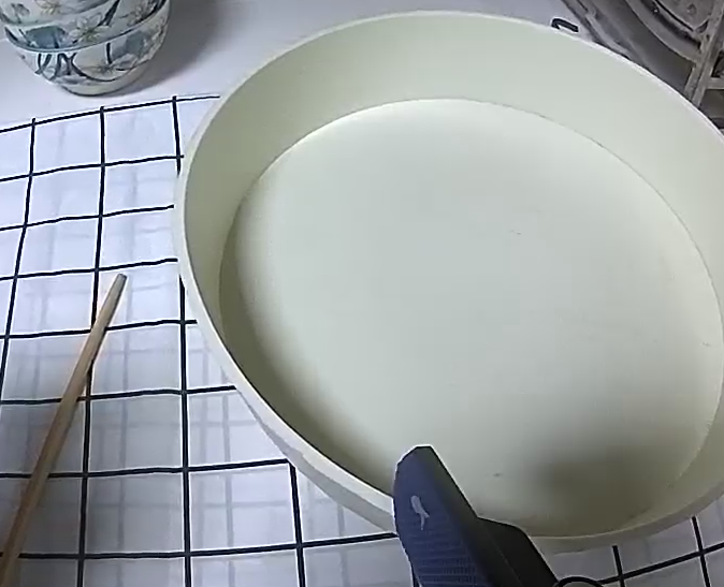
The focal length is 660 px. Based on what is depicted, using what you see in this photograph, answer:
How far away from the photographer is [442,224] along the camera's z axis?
0.340 meters

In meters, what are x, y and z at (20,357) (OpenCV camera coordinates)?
(-0.173, 0.034, 0.304)

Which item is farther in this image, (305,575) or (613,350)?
(613,350)

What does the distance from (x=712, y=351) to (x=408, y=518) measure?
0.263 m

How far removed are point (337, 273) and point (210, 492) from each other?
11.9 centimetres

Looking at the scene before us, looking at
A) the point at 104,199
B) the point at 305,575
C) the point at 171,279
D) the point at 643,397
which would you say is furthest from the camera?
the point at 104,199

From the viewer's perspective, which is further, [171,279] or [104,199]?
[104,199]

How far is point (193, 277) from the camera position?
0.244 meters

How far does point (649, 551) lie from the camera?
27.3cm

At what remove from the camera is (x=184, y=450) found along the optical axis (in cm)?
28.7

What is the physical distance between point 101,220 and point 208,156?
106mm

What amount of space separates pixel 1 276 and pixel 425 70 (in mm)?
276

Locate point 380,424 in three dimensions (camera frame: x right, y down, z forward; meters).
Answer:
(0.009, 0.055, 0.276)

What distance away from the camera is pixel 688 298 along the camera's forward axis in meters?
0.326

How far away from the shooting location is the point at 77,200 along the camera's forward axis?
36.6 cm

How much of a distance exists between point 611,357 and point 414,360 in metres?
0.098

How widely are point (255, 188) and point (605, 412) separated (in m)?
0.210

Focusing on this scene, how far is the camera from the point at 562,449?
0.274m

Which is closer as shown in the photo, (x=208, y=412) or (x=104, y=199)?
(x=208, y=412)

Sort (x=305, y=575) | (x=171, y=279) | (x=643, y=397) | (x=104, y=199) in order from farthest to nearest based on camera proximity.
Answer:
(x=104, y=199) → (x=171, y=279) → (x=643, y=397) → (x=305, y=575)

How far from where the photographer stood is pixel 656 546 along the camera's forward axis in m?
0.274

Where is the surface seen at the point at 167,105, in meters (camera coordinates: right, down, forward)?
(-0.119, -0.120, 0.393)

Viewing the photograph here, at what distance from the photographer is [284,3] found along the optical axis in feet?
1.659
